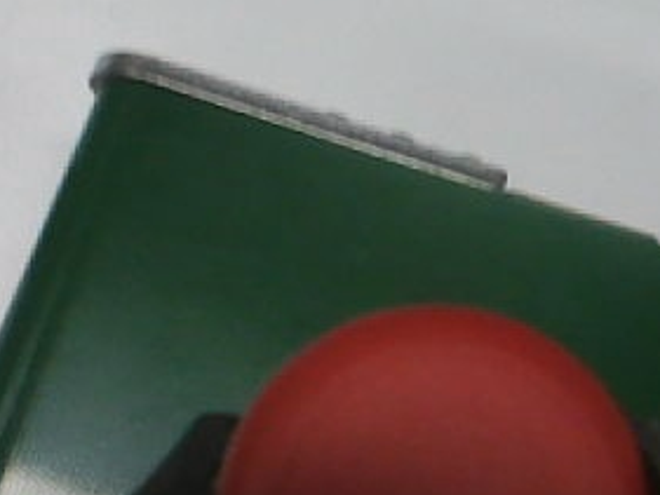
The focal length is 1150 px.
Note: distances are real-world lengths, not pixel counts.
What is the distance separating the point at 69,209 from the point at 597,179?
146mm

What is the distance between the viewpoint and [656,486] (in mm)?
106

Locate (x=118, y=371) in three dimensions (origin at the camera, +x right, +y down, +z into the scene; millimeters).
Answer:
(-36, 21, 201)

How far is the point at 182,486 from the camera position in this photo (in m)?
0.105

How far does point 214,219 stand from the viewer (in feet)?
0.692

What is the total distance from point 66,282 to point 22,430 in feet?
0.086

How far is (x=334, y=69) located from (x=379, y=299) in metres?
0.105

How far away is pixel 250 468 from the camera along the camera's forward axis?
0.338 feet

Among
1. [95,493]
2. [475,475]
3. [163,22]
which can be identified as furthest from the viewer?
[163,22]

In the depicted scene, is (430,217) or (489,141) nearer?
(430,217)

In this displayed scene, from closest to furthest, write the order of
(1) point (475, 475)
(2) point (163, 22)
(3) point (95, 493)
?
(1) point (475, 475), (3) point (95, 493), (2) point (163, 22)

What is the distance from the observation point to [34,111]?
0.284 m

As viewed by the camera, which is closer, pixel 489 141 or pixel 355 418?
pixel 355 418

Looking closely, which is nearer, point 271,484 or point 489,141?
point 271,484

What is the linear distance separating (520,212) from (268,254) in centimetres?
4.9

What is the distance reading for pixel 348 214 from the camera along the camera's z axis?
0.702 ft

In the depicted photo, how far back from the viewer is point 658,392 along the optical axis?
0.212 metres

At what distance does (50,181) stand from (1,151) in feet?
0.044

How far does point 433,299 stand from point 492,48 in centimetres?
11.7

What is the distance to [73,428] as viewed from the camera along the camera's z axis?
0.198m

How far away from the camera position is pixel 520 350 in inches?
4.26

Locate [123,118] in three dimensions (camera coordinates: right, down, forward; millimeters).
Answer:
(-38, -24, 215)

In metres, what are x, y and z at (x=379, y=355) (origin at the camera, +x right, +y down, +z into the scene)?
(0.005, 0.010, 0.107)
